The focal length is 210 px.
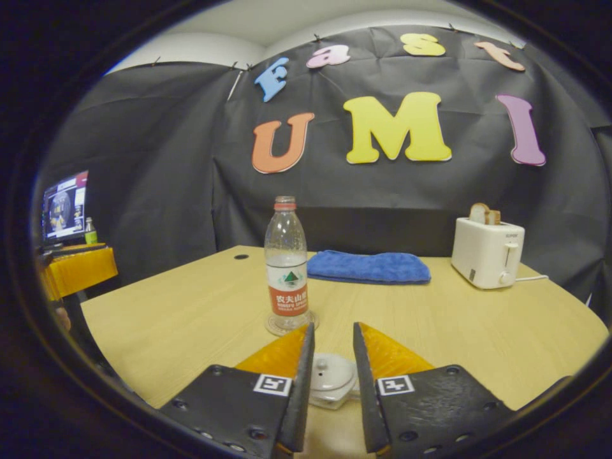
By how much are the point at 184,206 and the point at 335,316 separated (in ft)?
3.227

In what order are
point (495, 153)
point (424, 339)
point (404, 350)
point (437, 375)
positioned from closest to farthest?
point (437, 375) → point (404, 350) → point (424, 339) → point (495, 153)

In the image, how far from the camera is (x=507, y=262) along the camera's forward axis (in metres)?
0.264

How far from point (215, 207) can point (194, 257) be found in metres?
0.323

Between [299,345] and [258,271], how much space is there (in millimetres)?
503

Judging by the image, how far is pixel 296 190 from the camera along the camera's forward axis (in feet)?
2.540

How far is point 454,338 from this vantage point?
19.9 cm

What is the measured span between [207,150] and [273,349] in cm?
124.1

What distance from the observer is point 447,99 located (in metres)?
0.436

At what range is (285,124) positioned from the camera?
0.815 metres

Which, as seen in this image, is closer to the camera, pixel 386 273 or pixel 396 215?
pixel 386 273

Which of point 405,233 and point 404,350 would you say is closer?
point 404,350

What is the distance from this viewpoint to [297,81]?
2.629ft

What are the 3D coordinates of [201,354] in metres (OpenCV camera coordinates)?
(-0.160, 0.198, 0.214)

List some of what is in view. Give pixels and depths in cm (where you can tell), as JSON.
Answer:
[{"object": "monitor", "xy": [63, 206]}, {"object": "folded blue towel", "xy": [368, 267], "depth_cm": 49.9}, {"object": "white toaster", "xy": [488, 252], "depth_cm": 29.5}, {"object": "water bottle", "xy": [286, 264]}]

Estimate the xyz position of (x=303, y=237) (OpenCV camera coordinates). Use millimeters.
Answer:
(-3, 13, 287)

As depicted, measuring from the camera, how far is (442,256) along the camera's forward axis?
0.548m

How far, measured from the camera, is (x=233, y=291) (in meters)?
0.450
